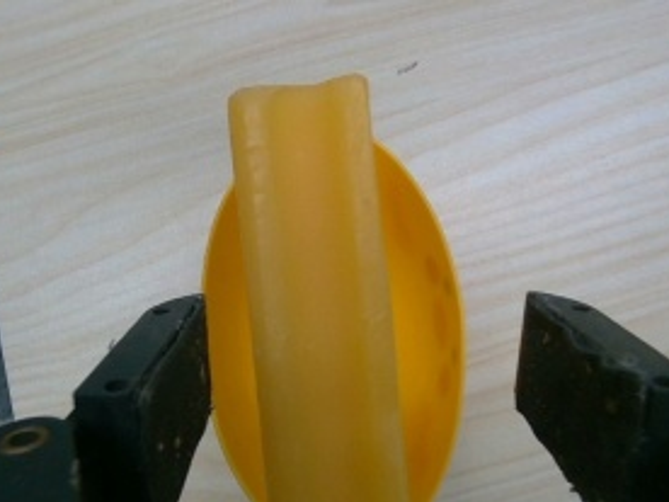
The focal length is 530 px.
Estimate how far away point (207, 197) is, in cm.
22.0
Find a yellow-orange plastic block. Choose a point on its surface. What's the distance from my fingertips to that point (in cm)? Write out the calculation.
Where the fingertips would meet: pixel (369, 326), depth ≈ 11.4 cm
Yellow-orange plastic block: pixel (301, 127), depth ≈ 10.8 cm
Ahead = object depth - fingertip depth = 10.8 - 11.4 = -0.6 cm
Right of the fingertips ≈ -1.4 cm
Down from the fingertips ≈ -4.1 cm
Straight-line distance = √(ahead² + right² + down²) = √((-0.6)² + (-1.4)² + (-4.1)²) = 4.4 cm
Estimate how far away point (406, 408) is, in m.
0.179
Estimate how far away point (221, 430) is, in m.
0.158
